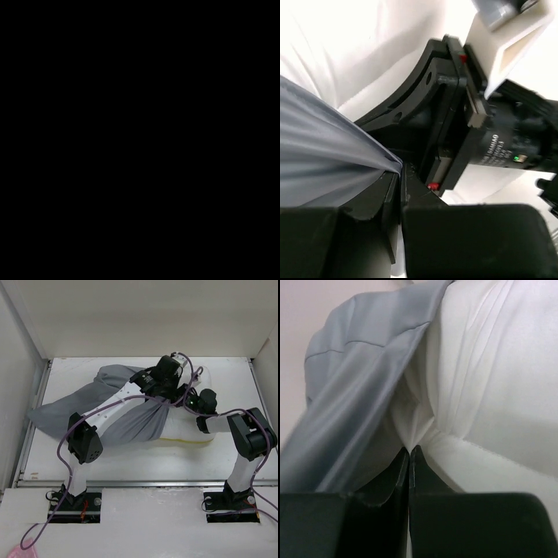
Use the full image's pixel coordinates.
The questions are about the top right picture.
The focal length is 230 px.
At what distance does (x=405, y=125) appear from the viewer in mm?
151

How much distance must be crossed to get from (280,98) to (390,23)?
0.476 feet

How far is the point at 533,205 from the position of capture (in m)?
0.395

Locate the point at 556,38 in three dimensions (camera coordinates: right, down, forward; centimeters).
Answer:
(19.4, -14.2, 32.7)

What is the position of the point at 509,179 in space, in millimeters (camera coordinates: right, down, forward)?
(151, 68, 382)

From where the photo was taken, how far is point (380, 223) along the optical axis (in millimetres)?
67

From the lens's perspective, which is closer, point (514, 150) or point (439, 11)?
point (514, 150)

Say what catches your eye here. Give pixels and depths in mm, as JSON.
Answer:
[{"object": "pillowcase", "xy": [286, 145], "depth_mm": 184}]

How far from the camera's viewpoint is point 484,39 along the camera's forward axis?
12.8 centimetres

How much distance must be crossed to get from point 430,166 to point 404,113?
0.133 feet

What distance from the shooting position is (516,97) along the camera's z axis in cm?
14.9

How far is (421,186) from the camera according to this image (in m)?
0.100

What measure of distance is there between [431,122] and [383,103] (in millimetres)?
49

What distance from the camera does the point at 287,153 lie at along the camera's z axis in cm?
18.8

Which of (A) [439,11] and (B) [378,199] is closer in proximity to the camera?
(B) [378,199]

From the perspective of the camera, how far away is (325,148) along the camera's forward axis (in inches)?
6.92

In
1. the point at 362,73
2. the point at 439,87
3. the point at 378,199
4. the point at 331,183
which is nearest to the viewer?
the point at 378,199

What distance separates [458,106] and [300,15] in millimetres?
206
